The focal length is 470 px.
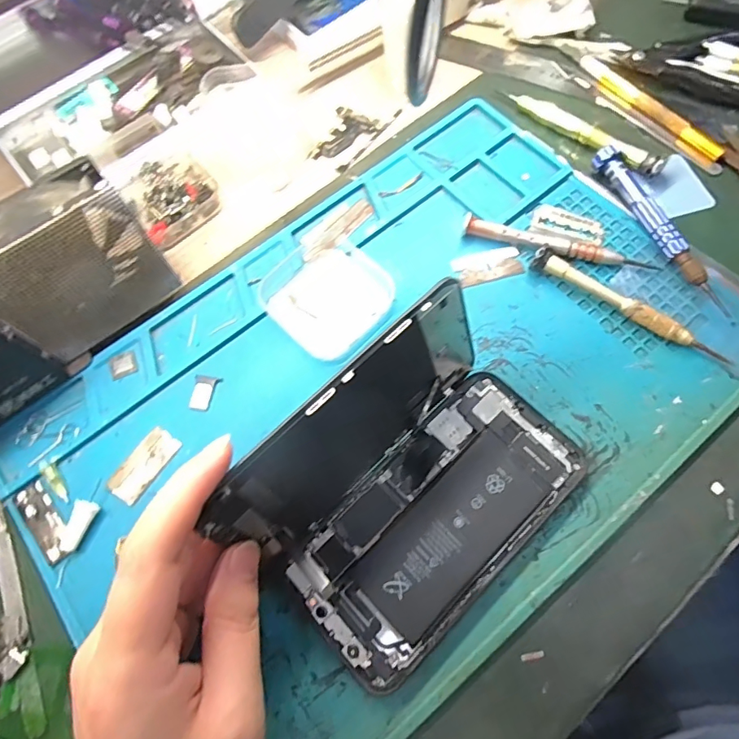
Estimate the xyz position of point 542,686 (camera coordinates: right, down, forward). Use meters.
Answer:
(0.076, 0.139, 0.209)

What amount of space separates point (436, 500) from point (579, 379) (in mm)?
102

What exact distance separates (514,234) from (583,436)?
12.2cm

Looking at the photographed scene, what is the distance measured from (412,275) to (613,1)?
293mm

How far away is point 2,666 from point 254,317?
20.1 centimetres

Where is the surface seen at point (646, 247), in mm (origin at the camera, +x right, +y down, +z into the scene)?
(163, -72, 280)

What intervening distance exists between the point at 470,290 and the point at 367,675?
203 mm

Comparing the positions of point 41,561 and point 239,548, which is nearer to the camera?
point 239,548

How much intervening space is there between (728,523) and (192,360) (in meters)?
0.288

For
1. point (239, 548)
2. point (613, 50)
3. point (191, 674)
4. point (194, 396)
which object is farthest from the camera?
point (613, 50)

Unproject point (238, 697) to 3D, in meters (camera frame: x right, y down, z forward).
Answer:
(-0.046, 0.116, 0.168)

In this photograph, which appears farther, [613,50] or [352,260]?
[613,50]

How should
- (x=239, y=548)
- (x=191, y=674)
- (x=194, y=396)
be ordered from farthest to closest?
1. (x=194, y=396)
2. (x=239, y=548)
3. (x=191, y=674)

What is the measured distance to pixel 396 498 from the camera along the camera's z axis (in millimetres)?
233

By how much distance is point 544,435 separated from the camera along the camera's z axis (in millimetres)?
241

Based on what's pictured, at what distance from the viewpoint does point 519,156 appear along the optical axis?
0.309 m

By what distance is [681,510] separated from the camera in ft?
0.753

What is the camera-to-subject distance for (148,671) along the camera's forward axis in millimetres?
148

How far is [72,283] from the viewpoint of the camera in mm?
235

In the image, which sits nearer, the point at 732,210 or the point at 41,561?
the point at 41,561

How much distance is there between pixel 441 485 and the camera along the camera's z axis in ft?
0.776

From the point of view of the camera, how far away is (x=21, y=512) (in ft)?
0.788

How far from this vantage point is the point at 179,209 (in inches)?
11.88
